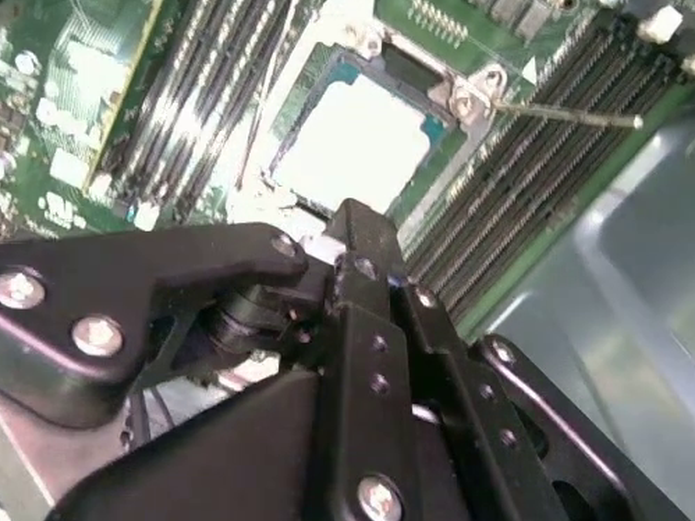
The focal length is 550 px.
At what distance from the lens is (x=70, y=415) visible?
0.216 feet

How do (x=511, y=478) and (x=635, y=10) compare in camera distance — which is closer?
(x=511, y=478)

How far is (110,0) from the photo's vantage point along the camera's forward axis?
0.616ft

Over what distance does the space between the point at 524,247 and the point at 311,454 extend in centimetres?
17.9

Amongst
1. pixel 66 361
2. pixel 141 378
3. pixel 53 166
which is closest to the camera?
pixel 66 361

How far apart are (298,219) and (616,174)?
4.94 inches

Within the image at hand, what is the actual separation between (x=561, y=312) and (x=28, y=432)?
190 mm

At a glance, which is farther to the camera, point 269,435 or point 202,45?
point 202,45

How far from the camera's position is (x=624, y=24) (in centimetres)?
17.7

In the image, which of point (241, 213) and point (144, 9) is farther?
point (241, 213)

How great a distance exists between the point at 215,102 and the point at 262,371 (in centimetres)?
13.3

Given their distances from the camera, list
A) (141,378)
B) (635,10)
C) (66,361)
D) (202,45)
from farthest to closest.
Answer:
(202,45) → (635,10) → (141,378) → (66,361)

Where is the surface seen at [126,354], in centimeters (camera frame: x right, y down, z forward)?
(-2.9, 1.2, 7.0)

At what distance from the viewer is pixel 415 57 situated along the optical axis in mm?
195

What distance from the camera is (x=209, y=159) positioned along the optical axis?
215mm

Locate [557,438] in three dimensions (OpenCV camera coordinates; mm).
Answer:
(41, 35, 110)

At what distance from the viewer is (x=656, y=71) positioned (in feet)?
0.634

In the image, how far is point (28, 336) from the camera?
0.063 metres

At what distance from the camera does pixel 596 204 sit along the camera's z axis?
0.223 metres

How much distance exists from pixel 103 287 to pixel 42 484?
1.10 inches

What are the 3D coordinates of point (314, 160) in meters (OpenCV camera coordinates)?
(-0.013, -0.037, 0.208)

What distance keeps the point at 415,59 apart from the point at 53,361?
6.57 inches

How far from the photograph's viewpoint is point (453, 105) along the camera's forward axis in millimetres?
201
